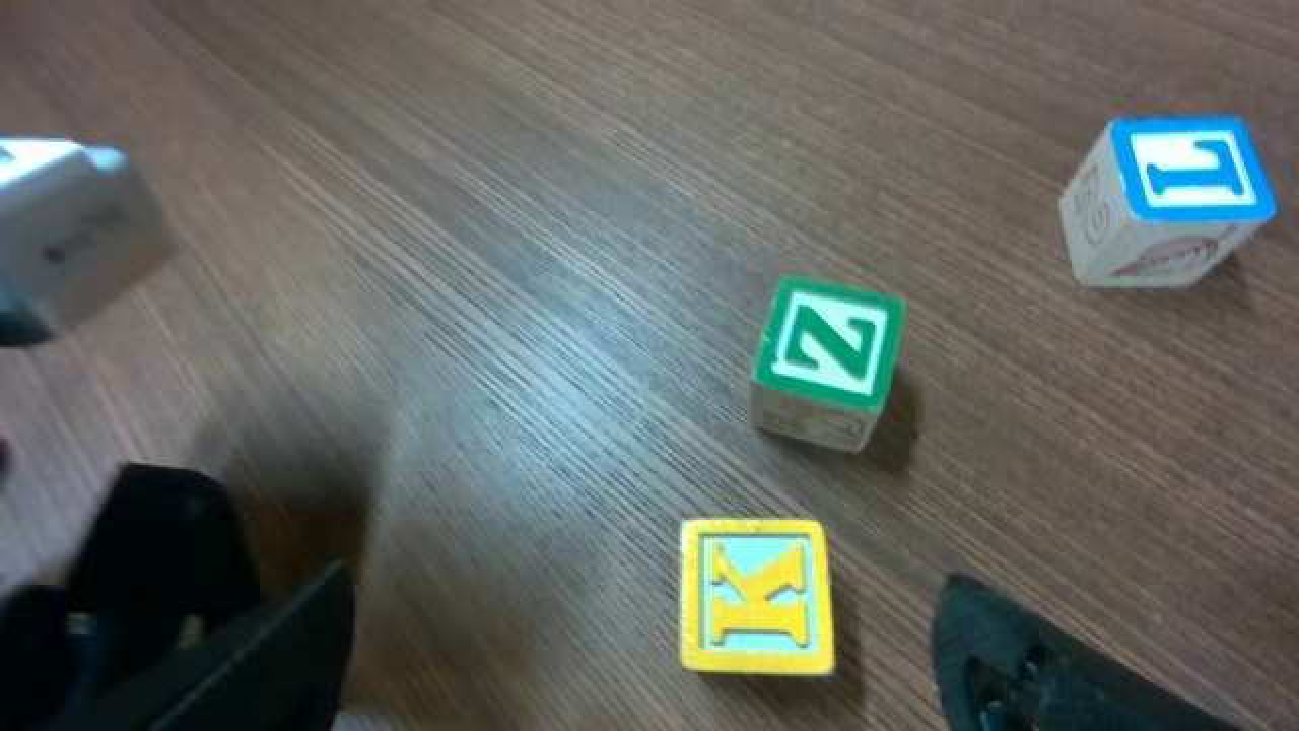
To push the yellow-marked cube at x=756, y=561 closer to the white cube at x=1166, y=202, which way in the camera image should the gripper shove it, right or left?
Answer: right
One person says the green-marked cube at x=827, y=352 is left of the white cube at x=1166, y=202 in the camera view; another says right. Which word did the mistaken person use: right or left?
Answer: right
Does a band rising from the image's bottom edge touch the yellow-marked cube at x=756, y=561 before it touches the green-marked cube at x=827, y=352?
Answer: yes
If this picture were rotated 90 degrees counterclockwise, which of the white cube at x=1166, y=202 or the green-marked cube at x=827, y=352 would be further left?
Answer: the white cube
